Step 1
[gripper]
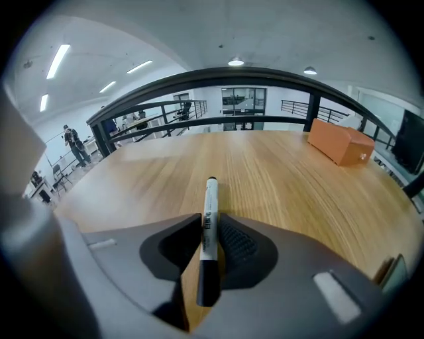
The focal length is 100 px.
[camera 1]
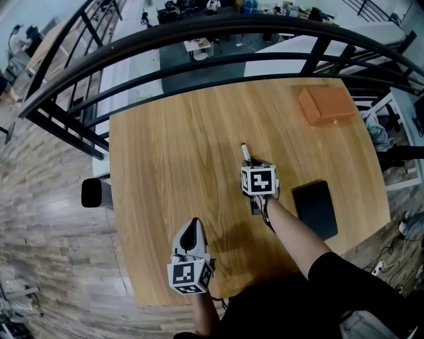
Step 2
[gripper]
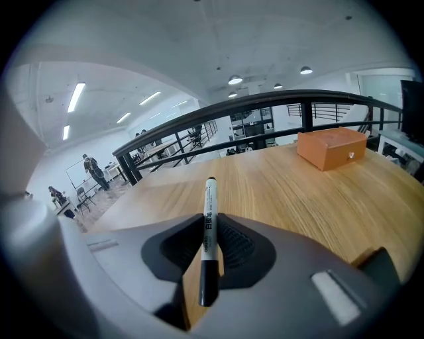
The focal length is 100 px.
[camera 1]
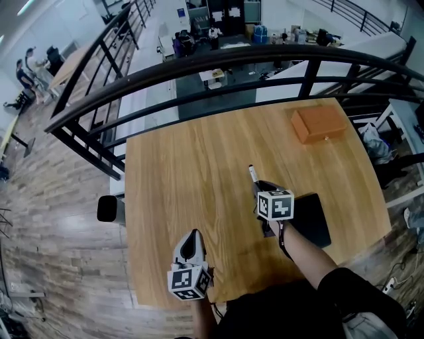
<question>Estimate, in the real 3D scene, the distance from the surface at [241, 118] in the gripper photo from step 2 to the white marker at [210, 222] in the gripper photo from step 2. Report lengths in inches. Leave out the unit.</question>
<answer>292.8</answer>
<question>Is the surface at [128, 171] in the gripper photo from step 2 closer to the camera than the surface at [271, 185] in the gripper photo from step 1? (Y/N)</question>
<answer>N</answer>
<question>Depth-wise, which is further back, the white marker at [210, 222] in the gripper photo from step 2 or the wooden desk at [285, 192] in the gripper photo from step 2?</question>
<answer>wooden desk</answer>
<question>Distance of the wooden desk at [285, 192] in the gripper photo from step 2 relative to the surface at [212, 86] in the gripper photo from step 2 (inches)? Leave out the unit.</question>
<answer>241.2</answer>
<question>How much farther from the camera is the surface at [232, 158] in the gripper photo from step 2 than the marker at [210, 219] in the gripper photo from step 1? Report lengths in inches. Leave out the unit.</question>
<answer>13.5</answer>
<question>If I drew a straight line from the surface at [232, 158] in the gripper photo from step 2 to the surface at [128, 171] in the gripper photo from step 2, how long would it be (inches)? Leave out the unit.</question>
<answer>39.5</answer>
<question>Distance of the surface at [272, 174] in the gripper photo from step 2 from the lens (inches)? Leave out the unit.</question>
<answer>10.4</answer>
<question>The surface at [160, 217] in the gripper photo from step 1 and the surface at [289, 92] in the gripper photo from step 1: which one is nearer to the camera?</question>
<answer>surface at [160, 217] in the gripper photo from step 1</answer>
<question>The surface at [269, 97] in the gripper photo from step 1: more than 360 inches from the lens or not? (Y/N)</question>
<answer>N</answer>
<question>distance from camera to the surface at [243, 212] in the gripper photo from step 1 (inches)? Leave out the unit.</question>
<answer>4.5</answer>
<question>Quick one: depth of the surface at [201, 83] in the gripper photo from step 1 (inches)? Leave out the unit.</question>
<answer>14.3</answer>
